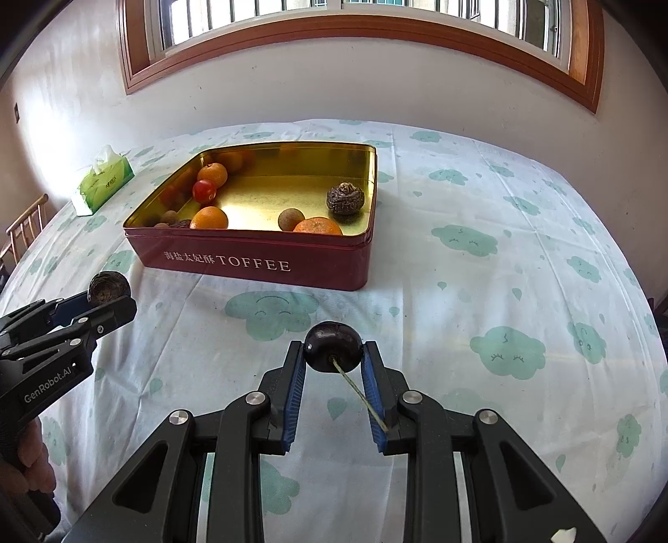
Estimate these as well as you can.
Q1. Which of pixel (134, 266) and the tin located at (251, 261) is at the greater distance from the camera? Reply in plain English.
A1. In this photo, of pixel (134, 266) and the tin located at (251, 261), the more distant one is pixel (134, 266).

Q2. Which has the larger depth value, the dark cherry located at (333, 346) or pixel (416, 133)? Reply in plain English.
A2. When the dark cherry located at (333, 346) and pixel (416, 133) are compared by camera distance, the farther is pixel (416, 133).

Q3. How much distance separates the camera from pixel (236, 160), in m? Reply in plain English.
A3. The depth at pixel (236, 160) is 0.301m.

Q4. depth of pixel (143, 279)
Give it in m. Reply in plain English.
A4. From the viewpoint of this photo, pixel (143, 279) is 0.205m away.

